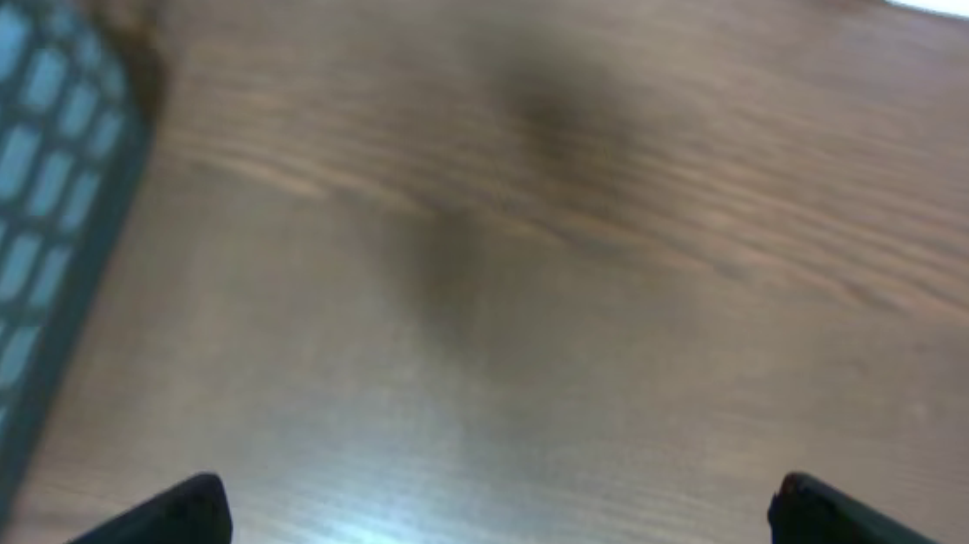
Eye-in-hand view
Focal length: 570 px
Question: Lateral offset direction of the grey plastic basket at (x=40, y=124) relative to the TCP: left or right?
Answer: left

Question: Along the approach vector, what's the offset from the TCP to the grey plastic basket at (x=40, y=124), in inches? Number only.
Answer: 6.1

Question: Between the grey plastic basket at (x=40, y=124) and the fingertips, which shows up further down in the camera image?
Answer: the fingertips

